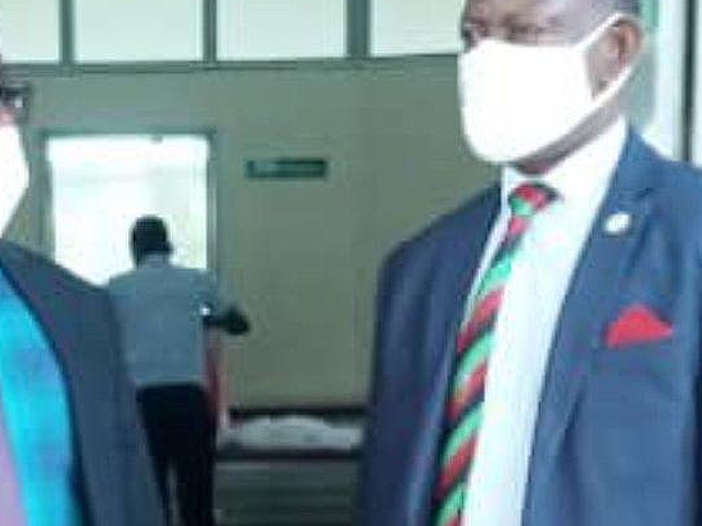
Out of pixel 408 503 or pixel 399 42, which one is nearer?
pixel 408 503

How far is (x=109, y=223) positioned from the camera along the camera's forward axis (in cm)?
739

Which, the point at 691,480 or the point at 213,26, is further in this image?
the point at 213,26

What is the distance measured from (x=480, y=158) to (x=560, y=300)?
0.69 feet

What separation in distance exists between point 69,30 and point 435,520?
6.32 meters

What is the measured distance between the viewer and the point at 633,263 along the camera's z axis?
1.32 meters

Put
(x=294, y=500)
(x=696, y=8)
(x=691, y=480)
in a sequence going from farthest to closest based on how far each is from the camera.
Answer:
(x=294, y=500) > (x=696, y=8) > (x=691, y=480)

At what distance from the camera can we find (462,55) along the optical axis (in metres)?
1.43

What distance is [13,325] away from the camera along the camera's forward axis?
1.33 metres

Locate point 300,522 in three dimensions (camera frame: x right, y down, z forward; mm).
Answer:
(-264, 1360, 6545)

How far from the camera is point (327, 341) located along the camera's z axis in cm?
745

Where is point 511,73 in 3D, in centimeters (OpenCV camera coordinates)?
(17, -20, 138)

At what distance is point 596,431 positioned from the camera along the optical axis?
4.22 feet

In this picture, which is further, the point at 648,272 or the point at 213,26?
the point at 213,26

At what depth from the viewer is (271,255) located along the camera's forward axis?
7391mm

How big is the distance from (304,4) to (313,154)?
890mm

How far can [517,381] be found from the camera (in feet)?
4.48

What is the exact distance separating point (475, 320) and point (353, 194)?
599 centimetres

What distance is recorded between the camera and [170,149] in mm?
7383

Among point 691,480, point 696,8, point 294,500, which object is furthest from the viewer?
point 294,500

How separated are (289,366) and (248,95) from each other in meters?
1.62

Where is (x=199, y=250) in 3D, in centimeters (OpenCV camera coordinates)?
(-90, -7, 743)

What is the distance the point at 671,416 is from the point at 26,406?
658 millimetres
